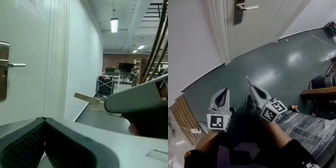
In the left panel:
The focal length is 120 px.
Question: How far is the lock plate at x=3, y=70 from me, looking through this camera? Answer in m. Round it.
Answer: 0.51m

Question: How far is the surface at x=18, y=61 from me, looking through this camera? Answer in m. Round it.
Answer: 0.62m

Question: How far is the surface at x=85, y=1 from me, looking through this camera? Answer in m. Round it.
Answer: 2.04m

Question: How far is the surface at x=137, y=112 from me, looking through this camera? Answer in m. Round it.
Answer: 0.16m

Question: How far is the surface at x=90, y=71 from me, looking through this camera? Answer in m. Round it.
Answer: 2.83m

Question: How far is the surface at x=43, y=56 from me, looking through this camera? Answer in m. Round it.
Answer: 0.87m

